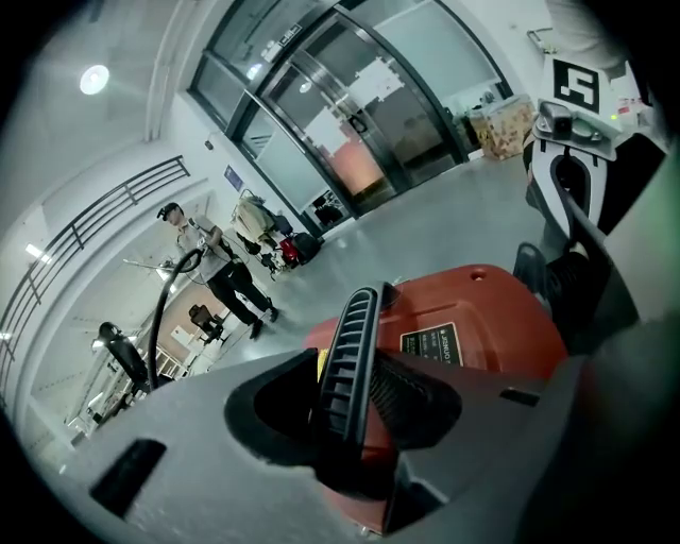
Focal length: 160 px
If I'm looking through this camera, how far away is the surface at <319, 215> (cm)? About 275.8 centimetres
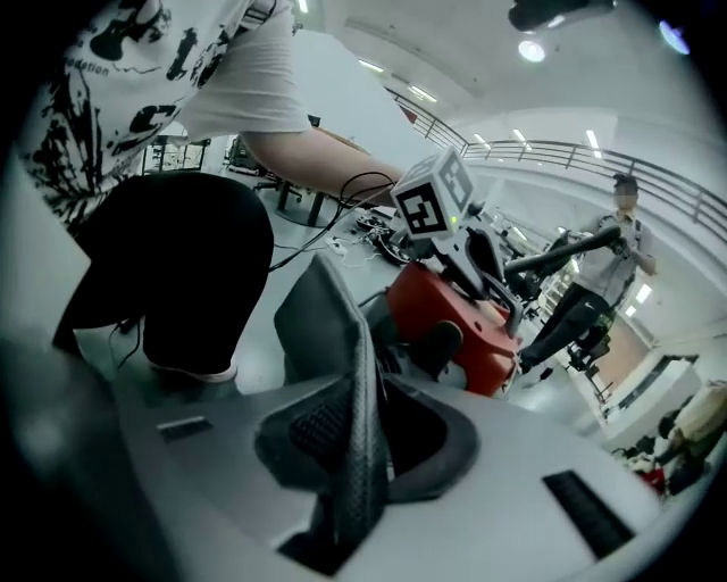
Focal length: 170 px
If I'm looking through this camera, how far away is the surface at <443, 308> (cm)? About 16.9 centimetres
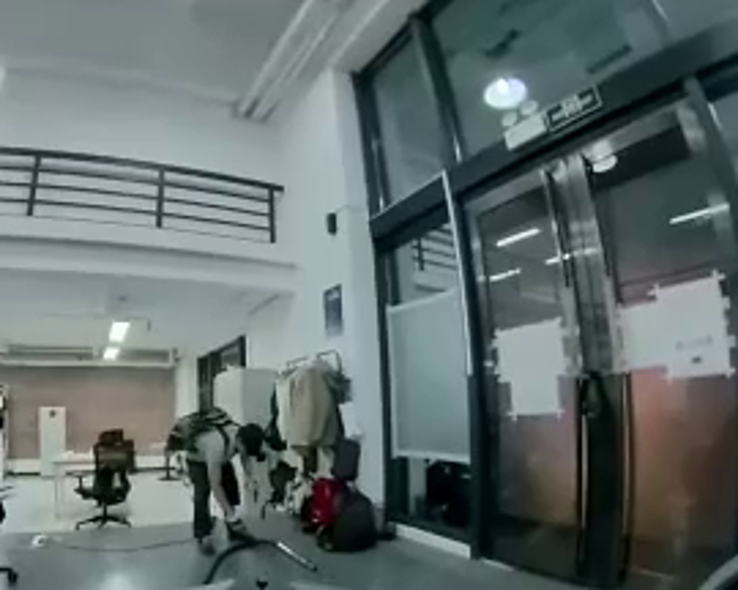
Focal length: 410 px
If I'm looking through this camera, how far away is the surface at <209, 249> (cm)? About 392.8 centimetres
